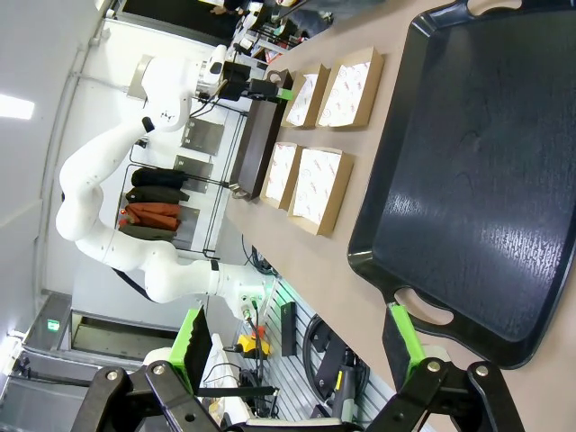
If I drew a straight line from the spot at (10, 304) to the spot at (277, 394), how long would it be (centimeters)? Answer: ~342.2 centimeters
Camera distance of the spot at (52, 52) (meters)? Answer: ~2.264 meters
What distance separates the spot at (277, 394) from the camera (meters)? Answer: ~0.865 meters
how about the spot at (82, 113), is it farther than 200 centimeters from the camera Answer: Yep
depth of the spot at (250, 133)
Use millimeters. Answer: ~1086 millimeters
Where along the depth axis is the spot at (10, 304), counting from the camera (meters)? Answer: ~2.522 meters
